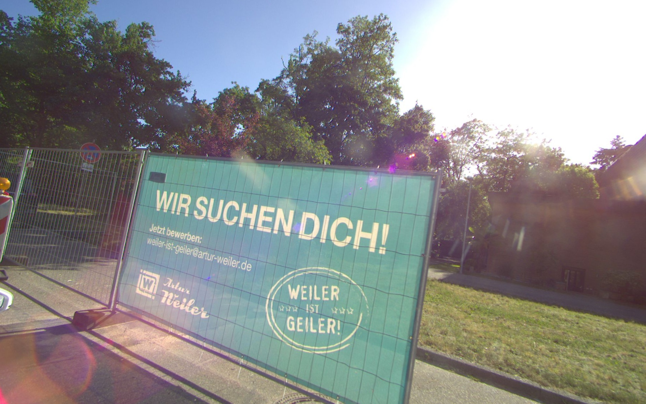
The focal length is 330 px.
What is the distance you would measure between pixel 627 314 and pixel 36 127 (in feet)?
106

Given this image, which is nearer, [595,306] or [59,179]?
[595,306]

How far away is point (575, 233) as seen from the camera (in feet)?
60.6

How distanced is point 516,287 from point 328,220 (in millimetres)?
14484

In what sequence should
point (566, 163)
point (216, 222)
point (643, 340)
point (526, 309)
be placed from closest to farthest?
point (216, 222) → point (643, 340) → point (526, 309) → point (566, 163)

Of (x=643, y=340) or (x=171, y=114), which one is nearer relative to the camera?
(x=643, y=340)

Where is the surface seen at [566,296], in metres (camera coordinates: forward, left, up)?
(13.61, -9.94, -3.38)

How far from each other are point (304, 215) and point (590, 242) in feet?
69.5

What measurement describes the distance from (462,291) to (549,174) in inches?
1527

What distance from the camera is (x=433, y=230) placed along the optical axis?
7.98ft

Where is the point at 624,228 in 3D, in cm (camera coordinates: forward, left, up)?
(1750, -1584, -87)

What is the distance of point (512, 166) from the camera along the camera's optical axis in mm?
49913

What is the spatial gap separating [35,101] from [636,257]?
106 ft

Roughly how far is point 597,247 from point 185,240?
21.8 m

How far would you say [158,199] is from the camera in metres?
3.79

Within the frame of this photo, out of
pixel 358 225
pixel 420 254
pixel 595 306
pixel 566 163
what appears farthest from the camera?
pixel 566 163

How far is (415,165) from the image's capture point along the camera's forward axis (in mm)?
22148

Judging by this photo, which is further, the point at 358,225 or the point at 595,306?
the point at 595,306

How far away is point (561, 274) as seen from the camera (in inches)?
733

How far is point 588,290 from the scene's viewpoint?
58.9 feet

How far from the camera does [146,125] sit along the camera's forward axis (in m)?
22.9

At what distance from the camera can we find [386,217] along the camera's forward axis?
2607 millimetres

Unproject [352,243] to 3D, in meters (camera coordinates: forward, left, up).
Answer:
(2.71, -0.23, -0.25)
